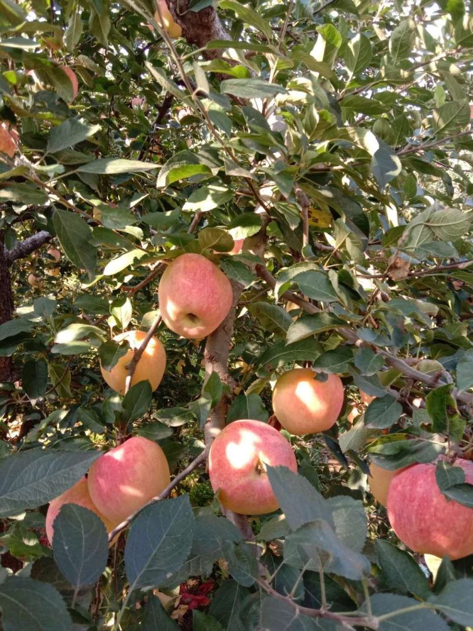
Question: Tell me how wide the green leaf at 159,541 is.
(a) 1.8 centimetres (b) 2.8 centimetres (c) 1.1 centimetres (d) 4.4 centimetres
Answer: (d) 4.4 centimetres

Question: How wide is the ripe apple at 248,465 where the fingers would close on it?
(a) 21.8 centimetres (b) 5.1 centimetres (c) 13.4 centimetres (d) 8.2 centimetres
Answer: (d) 8.2 centimetres

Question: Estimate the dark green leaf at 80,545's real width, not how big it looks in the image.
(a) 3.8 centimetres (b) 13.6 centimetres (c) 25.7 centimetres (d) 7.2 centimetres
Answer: (a) 3.8 centimetres

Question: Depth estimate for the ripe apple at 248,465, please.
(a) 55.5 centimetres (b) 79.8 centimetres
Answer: (a) 55.5 centimetres

